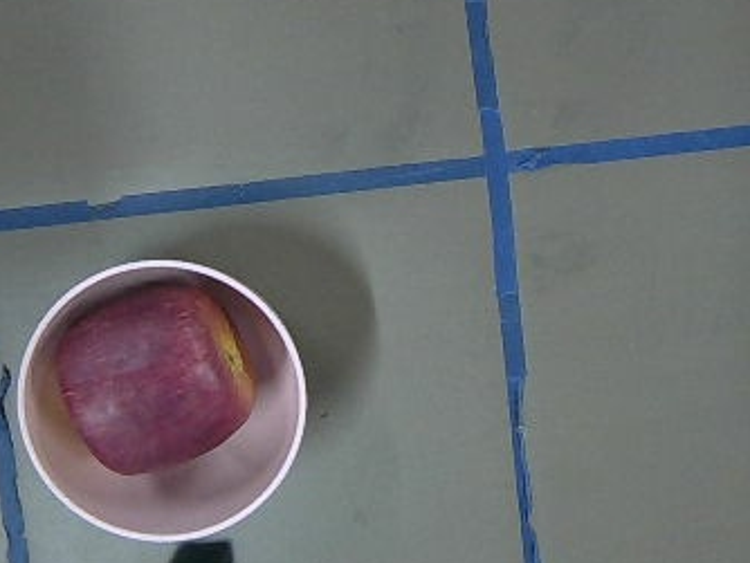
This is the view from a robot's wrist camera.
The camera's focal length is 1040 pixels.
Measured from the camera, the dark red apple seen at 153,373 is 16.8 inches away.
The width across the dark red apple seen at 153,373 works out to 2.9 inches.
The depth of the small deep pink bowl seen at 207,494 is 18.4 inches.
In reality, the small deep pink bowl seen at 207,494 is 4.7 inches wide.
